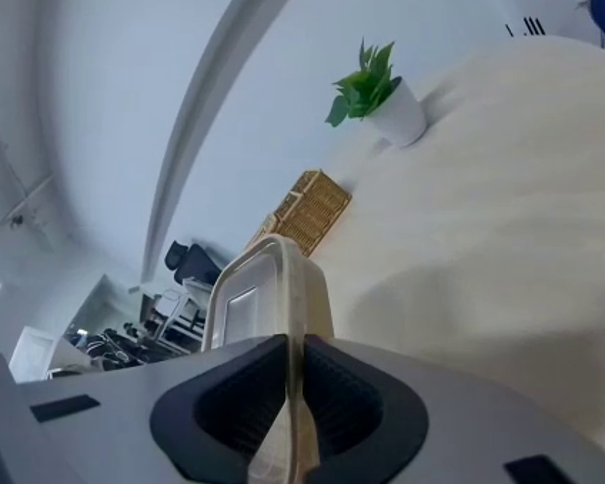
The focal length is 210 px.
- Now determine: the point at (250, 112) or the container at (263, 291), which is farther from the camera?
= point at (250, 112)
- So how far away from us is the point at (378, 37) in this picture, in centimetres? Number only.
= 67.4
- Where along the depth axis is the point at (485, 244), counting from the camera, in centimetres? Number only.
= 16.0
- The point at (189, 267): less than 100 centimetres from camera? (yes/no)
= no
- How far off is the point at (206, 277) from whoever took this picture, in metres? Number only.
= 1.960
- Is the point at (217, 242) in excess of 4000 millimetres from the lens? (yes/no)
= no
